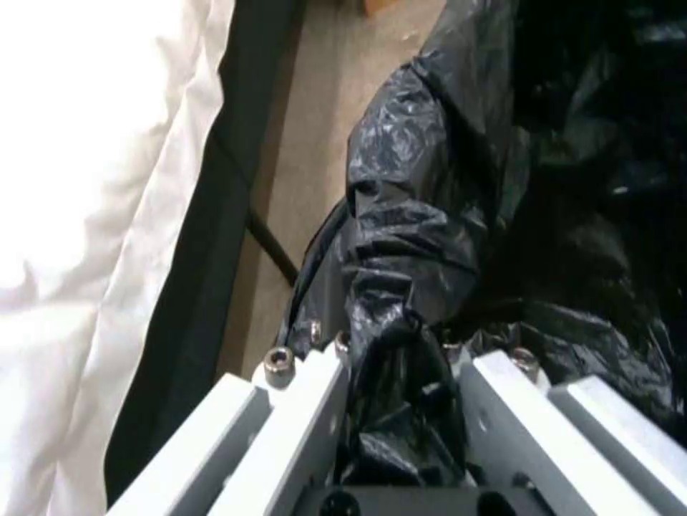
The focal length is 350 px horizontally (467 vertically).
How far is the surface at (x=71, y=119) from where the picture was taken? around 21.7 cm
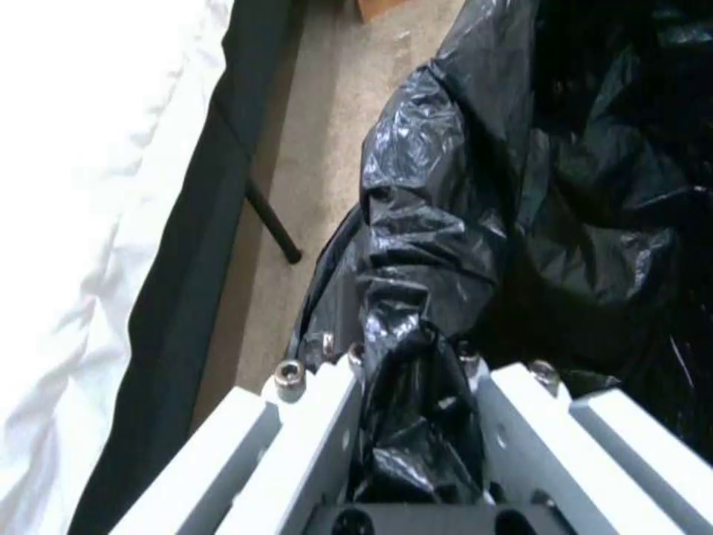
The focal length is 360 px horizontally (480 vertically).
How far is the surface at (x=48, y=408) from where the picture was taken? around 21.8 cm
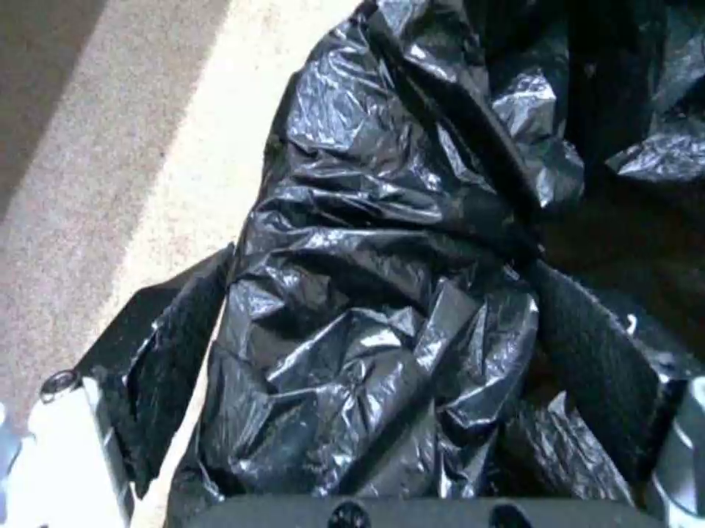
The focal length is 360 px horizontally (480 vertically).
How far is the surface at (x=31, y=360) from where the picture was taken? around 33.5 cm
